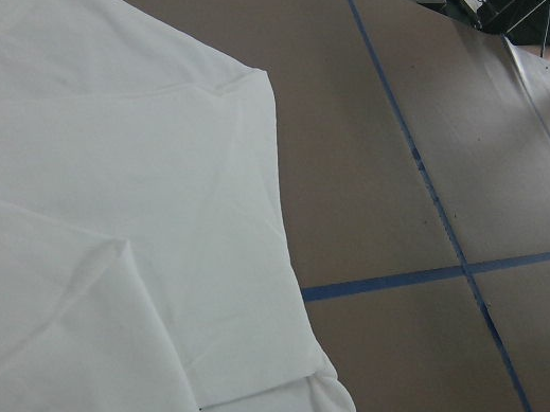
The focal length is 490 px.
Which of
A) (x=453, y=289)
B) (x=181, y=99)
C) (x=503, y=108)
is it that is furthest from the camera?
(x=503, y=108)

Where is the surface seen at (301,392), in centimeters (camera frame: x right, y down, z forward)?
(1.5, 10.8, 28.3)

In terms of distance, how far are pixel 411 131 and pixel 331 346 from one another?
255 mm

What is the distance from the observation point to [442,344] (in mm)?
365

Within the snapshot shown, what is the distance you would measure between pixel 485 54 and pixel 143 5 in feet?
1.641

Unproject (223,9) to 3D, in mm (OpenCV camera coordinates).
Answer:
(-42, -162, 411)

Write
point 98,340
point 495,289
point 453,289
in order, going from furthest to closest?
point 495,289 → point 453,289 → point 98,340

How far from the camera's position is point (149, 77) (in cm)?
33.5

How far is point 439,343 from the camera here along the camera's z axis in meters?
0.364

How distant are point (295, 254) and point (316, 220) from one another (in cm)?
3.7

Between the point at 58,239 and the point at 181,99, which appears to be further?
the point at 181,99

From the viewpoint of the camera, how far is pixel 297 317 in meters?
0.304

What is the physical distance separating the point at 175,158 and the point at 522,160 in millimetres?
451

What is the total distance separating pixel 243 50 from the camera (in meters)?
0.400

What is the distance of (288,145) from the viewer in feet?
1.238

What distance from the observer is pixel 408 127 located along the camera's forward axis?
0.479 meters

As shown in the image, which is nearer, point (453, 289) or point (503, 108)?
point (453, 289)

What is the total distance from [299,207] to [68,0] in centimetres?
20.4

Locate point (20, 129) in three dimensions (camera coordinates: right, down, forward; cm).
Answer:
(-13.6, -4.1, 27.2)

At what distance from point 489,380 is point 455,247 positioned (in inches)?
4.54

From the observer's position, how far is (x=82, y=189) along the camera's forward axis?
0.897 feet

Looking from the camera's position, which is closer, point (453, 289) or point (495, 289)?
point (453, 289)

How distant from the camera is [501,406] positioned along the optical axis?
36.8 centimetres
